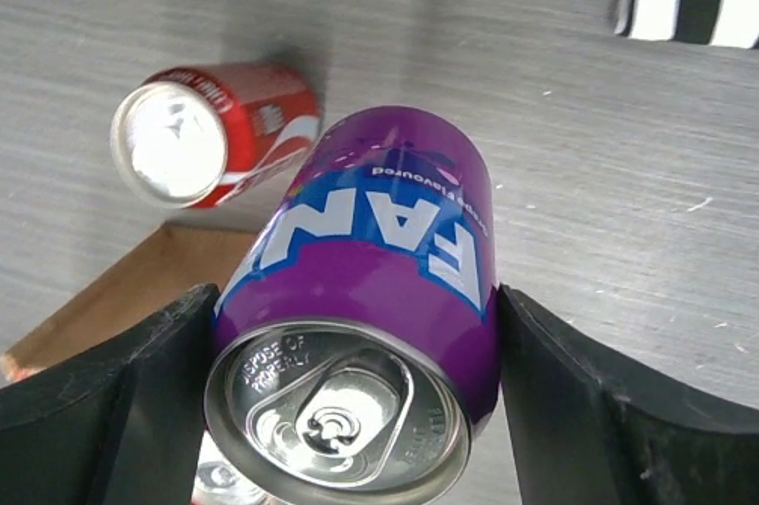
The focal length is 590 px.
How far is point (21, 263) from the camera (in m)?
0.44
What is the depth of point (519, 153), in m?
0.33
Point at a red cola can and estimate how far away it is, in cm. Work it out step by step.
Position in the image: (202, 133)
Opposite edges: (212, 66), (219, 203)
Span in the image = sqrt((219 - 212)^2 + (203 - 66)^2) = 137 px
Real span: about 6.1 cm
Depth = focal length * real span / span in the image = 590 * 6.1 / 137 = 26.3 cm
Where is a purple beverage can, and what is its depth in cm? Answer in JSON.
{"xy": [353, 379], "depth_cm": 11.1}
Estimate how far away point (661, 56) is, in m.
0.30
